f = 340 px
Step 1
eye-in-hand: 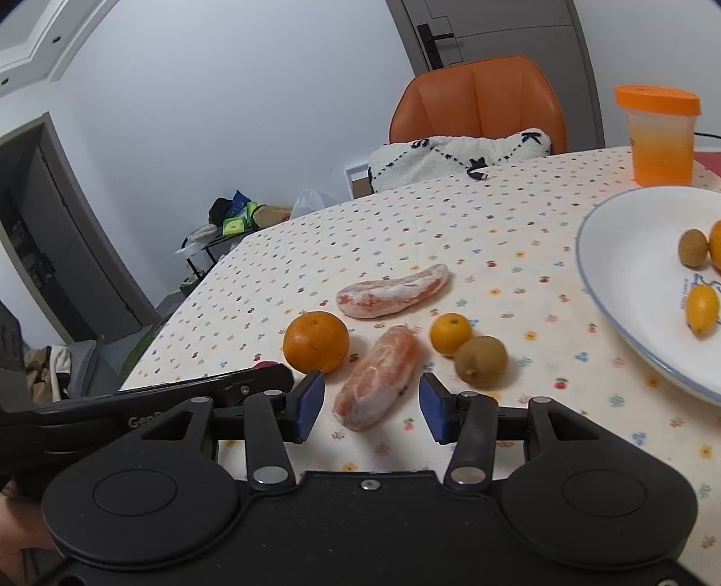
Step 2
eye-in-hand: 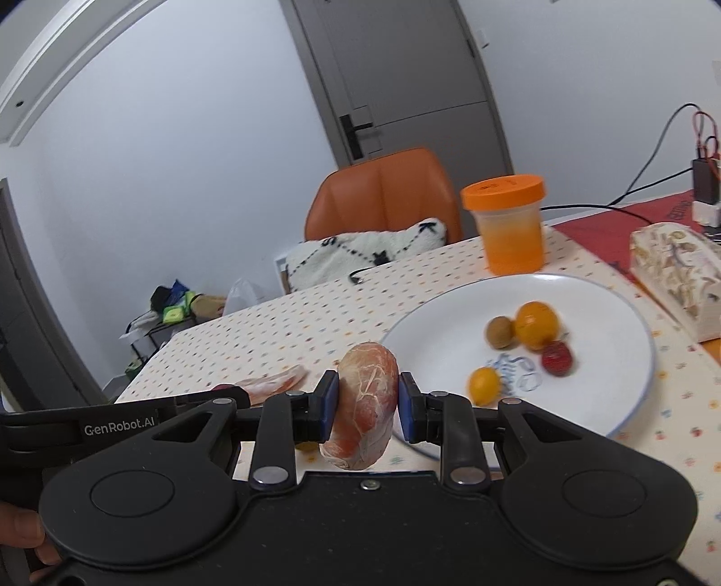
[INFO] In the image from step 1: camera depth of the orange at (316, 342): 7.7 inches
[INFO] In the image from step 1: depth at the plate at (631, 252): 7.0 inches
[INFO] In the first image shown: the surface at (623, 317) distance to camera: 5.6 inches
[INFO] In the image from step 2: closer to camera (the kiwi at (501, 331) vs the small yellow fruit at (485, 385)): the small yellow fruit
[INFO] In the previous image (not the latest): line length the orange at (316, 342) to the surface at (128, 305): 114.0 inches
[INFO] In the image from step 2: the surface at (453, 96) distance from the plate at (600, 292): 62.8 inches
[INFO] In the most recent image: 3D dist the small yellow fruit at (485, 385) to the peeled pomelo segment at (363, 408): 4.9 inches
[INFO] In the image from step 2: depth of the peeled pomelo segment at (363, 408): 4.5 inches
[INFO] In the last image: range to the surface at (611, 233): 15.1 inches
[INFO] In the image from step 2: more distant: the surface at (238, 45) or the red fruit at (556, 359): the surface at (238, 45)
